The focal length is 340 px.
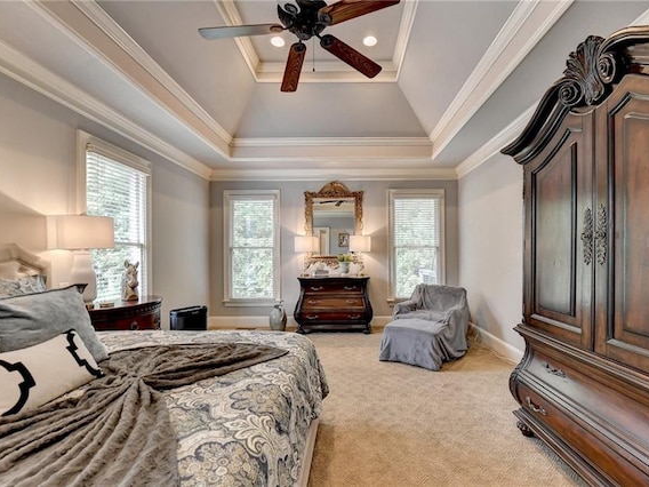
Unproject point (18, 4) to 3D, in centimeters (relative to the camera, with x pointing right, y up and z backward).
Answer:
(-167, 130, -184)

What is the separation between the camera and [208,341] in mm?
2092

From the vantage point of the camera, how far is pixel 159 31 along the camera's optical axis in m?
2.77

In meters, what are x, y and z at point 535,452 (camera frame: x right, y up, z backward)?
(1.33, -1.32, -2.13)

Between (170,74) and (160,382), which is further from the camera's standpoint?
(170,74)

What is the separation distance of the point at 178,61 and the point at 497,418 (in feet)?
13.4

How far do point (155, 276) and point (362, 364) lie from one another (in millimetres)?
2644

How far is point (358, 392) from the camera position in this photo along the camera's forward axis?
301 cm

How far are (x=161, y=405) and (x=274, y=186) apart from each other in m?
4.69

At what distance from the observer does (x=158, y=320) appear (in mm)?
3119

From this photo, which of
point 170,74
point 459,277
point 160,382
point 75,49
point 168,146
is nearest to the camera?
point 160,382

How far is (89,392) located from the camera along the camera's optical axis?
129 cm

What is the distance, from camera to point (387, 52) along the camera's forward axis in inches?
153

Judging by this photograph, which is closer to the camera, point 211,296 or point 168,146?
point 168,146

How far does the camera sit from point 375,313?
554 centimetres

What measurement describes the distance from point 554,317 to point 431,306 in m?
2.50

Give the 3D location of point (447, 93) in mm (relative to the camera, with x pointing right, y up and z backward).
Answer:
(1338, 1636, -3678)

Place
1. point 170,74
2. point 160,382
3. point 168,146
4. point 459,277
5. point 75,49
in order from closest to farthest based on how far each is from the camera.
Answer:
point 160,382, point 75,49, point 170,74, point 168,146, point 459,277

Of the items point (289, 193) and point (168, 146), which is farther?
point (289, 193)

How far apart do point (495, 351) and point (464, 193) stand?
2.42 metres

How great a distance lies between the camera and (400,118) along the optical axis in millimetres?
4668

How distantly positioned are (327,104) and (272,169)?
4.73 feet

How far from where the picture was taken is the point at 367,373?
347 centimetres
